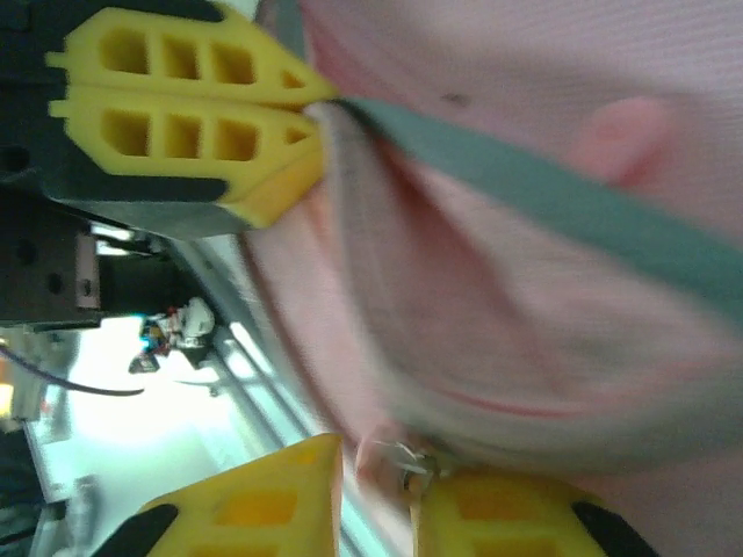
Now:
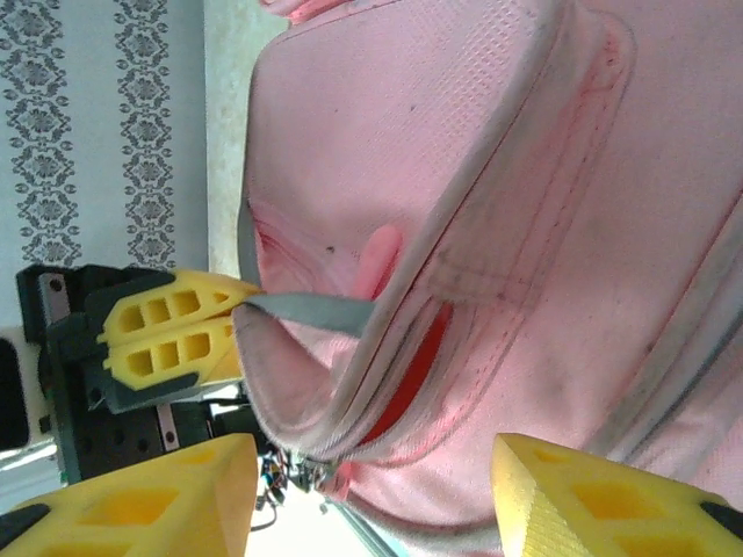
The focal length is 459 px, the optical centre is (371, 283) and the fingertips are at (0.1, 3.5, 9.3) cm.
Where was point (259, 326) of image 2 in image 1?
[366, 152]
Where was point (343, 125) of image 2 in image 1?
out of view
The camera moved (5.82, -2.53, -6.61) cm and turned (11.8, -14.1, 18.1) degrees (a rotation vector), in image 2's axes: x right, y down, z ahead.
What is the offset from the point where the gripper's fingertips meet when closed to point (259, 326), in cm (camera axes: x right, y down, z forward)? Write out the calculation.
In image 1: (366, 152)
Lens distortion: small
With the camera's turn undone = (366, 152) rotated by (-11.8, 14.1, -18.1) degrees = (452, 238)
Parallax in x = 452 - 259 = 193 px
Pixels from centre = 452 - 371 = 81 px
Depth = (focal length * move right - pixels from centre * move ahead) / parallax = (459 * 5.82 - 81 * (-6.61)) / 193 = (2671.38 - (-535.41)) / 193 = 3206.79 / 193 = 16.6 cm
Right of the camera = (x - centre x) * depth / focal length = (259 - 371) * 16.6 / 459 = -4.1 cm
Down from the camera = (y - centre y) * depth / focal length = (326 - 283) * 16.6 / 459 = 1.6 cm
From the fingertips = (right, down, depth) - fingertips = (-4.1, 1.6, 16.6) - (0.1, 3.5, 9.3) = (-4.2, -1.9, 7.3) cm
Between the fingers? no
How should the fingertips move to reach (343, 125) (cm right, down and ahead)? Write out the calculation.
In image 1: out of view, so can't triangulate
Depth ~ 17.3 cm
Right of the camera = (x - centre x) * depth / focal length = (343 - 371) * 17.3 / 459 = -1.1 cm
Down from the camera = (y - centre y) * depth / focal length = (125 - 283) * 17.3 / 459 = -6.0 cm
From the fingertips = (right, down, depth) - fingertips = (-1.1, -6.0, 17.3) - (0.1, 3.5, 9.3) = (-1.2, -9.5, 8.0) cm
Between the fingers? no
